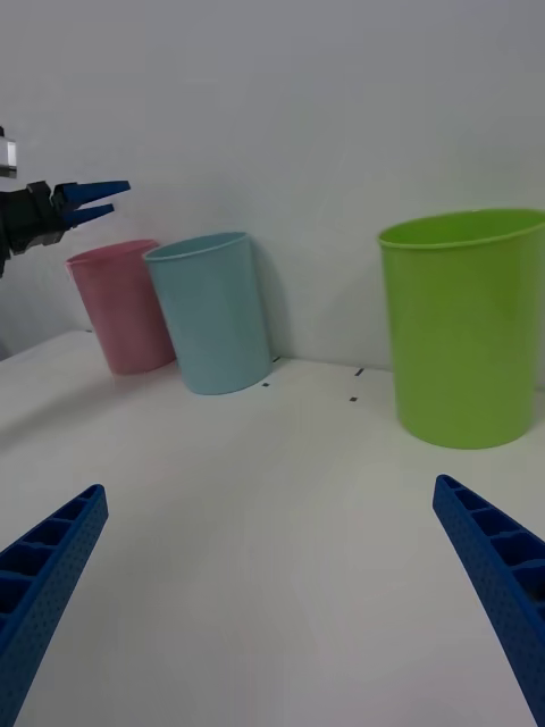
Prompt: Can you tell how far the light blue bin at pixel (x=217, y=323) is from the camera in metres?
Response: 0.625m.

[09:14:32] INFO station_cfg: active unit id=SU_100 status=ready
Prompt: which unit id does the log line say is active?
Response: the active unit id is SU_100.

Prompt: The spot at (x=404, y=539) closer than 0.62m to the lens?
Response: yes

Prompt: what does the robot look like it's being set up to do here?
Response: it looks like a setup for sorting or dropping things into colored bins.

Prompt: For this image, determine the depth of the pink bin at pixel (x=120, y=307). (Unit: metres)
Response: Looks like 0.740m.

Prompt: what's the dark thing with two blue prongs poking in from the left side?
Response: another robot gripper

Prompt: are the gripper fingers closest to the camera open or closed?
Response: wide open

